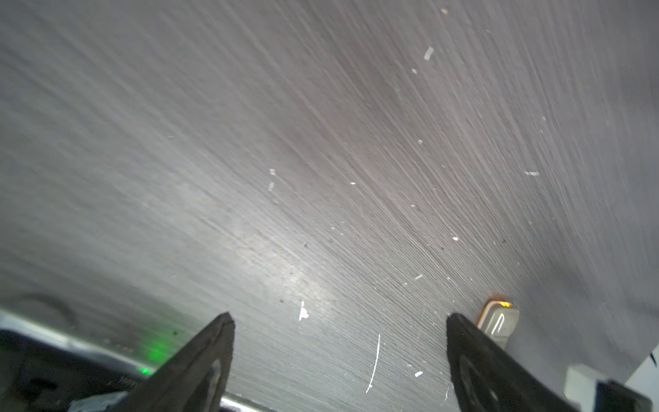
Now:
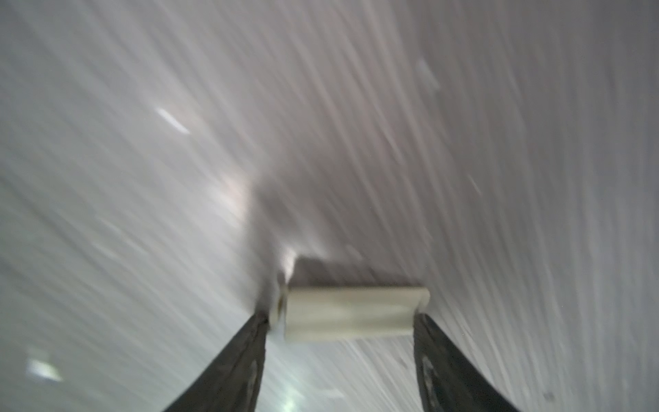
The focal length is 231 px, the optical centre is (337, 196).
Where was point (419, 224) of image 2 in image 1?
[434, 191]
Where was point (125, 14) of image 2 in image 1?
[346, 164]
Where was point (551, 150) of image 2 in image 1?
[465, 152]
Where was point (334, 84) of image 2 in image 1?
[400, 159]
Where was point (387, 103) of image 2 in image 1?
[415, 158]
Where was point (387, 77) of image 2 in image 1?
[414, 152]
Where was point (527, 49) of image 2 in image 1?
[447, 130]
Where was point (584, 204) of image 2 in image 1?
[482, 164]
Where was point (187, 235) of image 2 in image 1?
[362, 226]
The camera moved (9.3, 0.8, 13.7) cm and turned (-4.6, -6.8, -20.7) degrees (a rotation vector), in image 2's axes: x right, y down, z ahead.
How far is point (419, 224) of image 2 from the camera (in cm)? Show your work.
Same point in image 1: (434, 191)
Lens distortion: small
Without the rotation = (434, 191) rotated by (4.6, 6.8, 20.7) degrees = (466, 214)
Disparity in x = 466 - 419 = 47 px
Pixels from centre = 466 - 337 = 129 px
Depth = (focal length × move right - pixels from centre × move ahead) / disparity = (231 × 9.3 - 129 × 13.7) / 47 = (2148.3 - 1767.3) / 47 = 381 / 47 = 8.1 cm
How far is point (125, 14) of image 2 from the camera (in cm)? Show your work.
Same point in image 1: (346, 164)
Lens distortion: small, but non-square pixels can throw off triangulation
Depth by eye ≈ 5.6 cm
